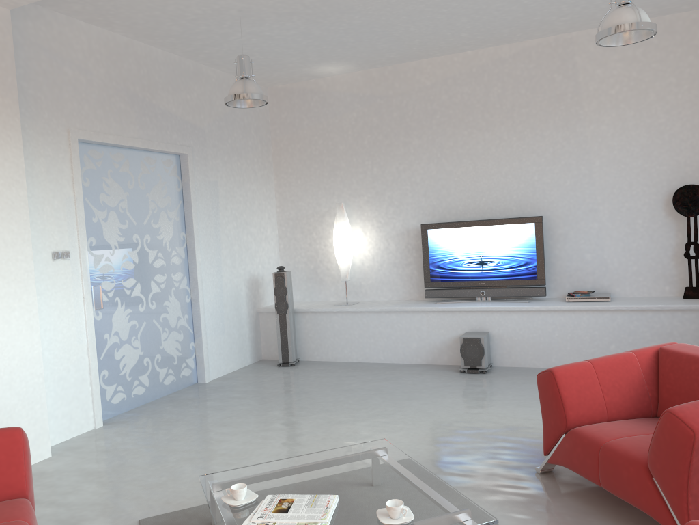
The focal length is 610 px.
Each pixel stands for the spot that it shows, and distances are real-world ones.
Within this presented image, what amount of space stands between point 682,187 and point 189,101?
16.9 feet

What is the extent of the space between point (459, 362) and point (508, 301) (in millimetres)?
858

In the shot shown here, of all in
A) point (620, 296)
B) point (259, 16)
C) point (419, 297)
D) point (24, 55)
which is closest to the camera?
point (24, 55)

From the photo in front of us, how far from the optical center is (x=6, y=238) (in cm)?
429

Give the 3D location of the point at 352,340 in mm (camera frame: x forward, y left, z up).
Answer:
(7126, -36, -912)

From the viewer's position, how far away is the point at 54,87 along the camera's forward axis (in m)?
4.95

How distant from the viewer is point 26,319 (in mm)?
4415

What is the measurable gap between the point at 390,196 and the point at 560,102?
2181 millimetres

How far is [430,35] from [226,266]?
3.38m

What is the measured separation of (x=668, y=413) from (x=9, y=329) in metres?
4.15

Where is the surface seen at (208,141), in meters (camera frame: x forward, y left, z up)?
(6.80, 1.58, 1.35)

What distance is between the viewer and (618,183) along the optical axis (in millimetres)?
6403

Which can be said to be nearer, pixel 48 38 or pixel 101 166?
pixel 48 38

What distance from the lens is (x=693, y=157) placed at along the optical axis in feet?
20.0

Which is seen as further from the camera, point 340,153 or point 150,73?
point 340,153

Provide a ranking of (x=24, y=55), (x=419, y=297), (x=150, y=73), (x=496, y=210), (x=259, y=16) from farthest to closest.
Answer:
(x=419, y=297)
(x=496, y=210)
(x=150, y=73)
(x=259, y=16)
(x=24, y=55)

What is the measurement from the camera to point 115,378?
18.2 ft

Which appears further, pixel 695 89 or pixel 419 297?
pixel 419 297

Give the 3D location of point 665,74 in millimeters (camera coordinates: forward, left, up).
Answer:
(6154, -3209, 1912)

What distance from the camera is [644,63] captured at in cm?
622

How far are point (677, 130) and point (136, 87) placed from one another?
540cm

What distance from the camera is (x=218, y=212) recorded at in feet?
22.7

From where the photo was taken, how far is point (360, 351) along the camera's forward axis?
23.3 ft
